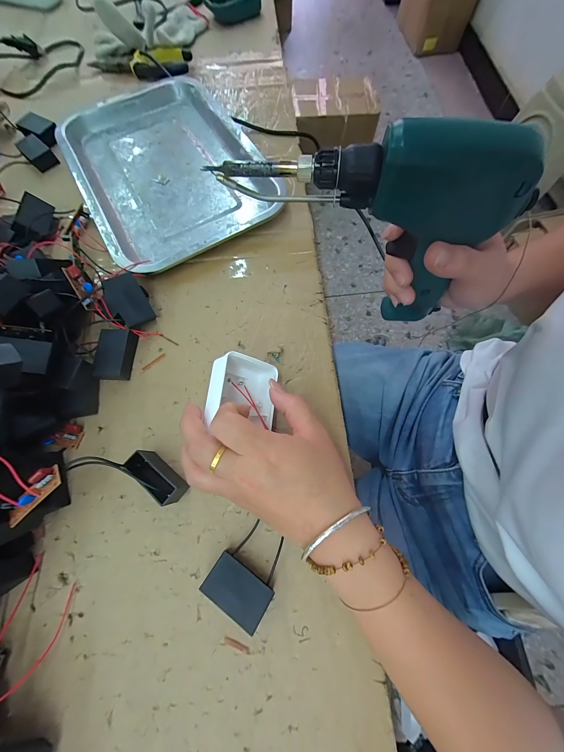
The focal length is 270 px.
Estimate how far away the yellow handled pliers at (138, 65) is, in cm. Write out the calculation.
Edge pixels: (90, 65), (191, 52)
Real span across the line of sight ≈ 15.6 cm
Span in the image = sqrt((191 - 90)^2 + (65 - 52)^2) = 102 px
Depth = focal length * real span / span in the image = 270 * 15.6 / 102 = 41.3 cm
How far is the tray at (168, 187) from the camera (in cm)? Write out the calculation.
Edge pixels: (88, 211), (245, 133)
Real span across the line of sight ≈ 22.2 cm
Span in the image = sqrt((245 - 88)^2 + (211 - 133)^2) = 175 px
Depth = focal length * real span / span in the image = 270 * 22.2 / 175 = 34.3 cm
